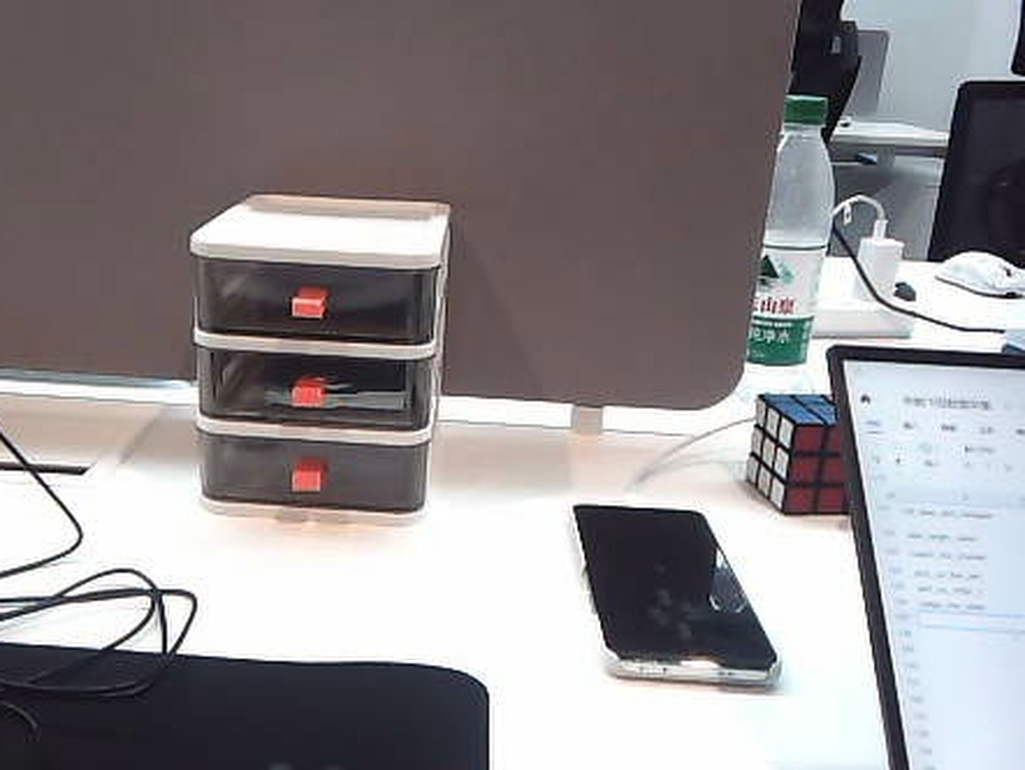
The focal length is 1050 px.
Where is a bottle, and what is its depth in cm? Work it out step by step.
Pixel: (798, 221)
Endpoints: (776, 366), (818, 98)
Apparent span = √((818 − 776)² + (366 − 98)²) = 271 px
True span ≈ 20.9 cm
Depth = focal length × true span ÷ apparent span = 1050 × 20.9 ÷ 271 = 81.0 cm
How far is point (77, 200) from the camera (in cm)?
70.6
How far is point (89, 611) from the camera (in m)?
0.487
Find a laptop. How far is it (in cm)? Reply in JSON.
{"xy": [989, 460], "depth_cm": 34.6}
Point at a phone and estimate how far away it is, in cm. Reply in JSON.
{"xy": [669, 604], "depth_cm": 49.0}
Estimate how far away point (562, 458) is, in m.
0.688
